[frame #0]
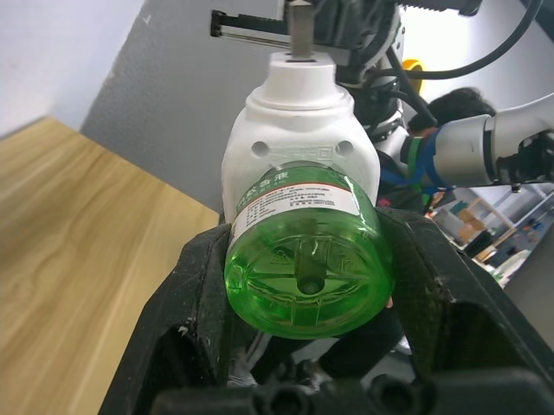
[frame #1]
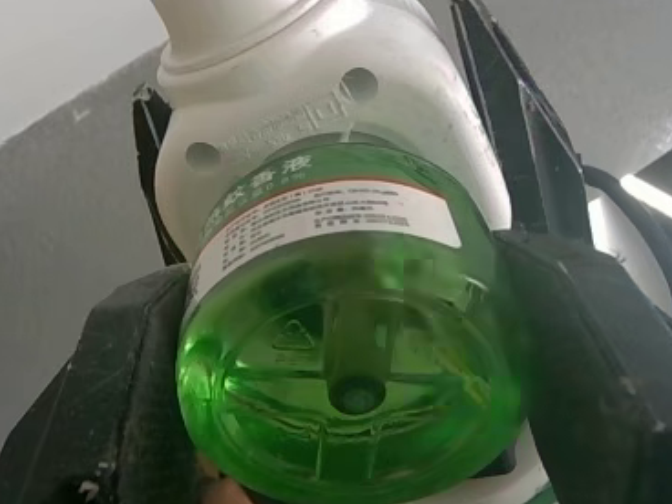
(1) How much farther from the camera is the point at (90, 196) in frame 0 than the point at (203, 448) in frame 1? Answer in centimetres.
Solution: 29.5 centimetres.
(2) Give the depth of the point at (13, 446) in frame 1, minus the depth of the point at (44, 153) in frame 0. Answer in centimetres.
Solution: -32.4 centimetres.
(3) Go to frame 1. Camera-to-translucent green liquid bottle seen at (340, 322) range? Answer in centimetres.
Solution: 8.2 centimetres.
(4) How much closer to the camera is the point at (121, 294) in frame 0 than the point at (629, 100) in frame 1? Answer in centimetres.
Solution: 42.5 centimetres.
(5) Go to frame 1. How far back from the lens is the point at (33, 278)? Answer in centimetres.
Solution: 69.5 centimetres.
